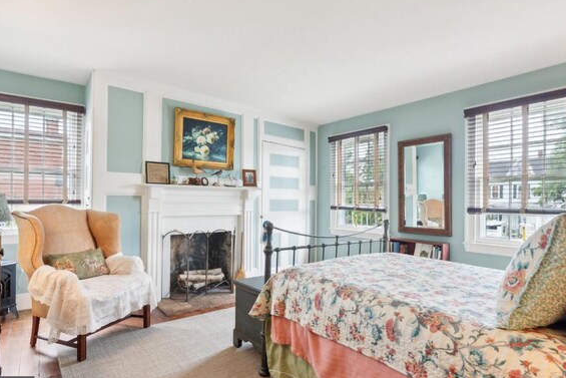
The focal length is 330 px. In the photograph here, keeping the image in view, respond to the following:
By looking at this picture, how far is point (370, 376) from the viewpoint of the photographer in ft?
5.06

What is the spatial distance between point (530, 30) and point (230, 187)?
3.38 meters

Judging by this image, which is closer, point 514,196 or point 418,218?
point 514,196

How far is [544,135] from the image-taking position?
3.20 m

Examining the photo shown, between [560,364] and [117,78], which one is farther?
[117,78]

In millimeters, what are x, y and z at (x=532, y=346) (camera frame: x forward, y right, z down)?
(1119, 836, 527)

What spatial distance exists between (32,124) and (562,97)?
5.33m

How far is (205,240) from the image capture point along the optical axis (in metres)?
4.46

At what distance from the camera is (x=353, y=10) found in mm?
2279

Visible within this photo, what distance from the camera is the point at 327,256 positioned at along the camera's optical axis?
17.4 ft

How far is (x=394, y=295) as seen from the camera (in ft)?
5.35

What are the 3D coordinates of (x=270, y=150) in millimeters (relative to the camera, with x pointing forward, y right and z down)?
(5042, -180, -576)

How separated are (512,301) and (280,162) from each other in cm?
412

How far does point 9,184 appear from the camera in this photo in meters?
3.50

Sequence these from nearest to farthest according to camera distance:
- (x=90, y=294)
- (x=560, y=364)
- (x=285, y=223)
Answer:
1. (x=560, y=364)
2. (x=90, y=294)
3. (x=285, y=223)

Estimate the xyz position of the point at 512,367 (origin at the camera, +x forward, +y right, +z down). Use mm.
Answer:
(1100, 755, 586)

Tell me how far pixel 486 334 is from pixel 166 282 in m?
3.53

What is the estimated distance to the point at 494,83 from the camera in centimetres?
354

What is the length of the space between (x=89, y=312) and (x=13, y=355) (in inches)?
28.1

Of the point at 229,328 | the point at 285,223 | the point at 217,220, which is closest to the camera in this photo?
the point at 229,328

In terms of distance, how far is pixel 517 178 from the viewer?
337 centimetres

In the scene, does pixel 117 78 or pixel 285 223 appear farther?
pixel 285 223

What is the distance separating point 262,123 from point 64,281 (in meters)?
3.25
